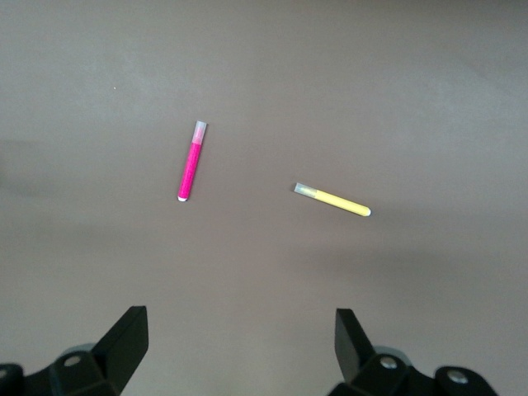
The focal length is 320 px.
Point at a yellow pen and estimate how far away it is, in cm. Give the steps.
Position in the image: (332, 200)
Edges: (295, 186), (370, 213)
Apparent size = √((370 − 295)² + (213 − 186)²) = 80 px
True size ≈ 13.3 cm
Distance = focal length × true size ÷ apparent size = 320 × 13.3 ÷ 80 = 53.2 cm
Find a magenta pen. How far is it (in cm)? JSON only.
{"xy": [190, 161], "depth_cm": 51.3}
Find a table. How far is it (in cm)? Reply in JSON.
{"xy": [242, 331], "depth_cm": 58.2}
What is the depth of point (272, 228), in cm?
54.5
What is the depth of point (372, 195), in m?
0.535
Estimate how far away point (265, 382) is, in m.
0.603
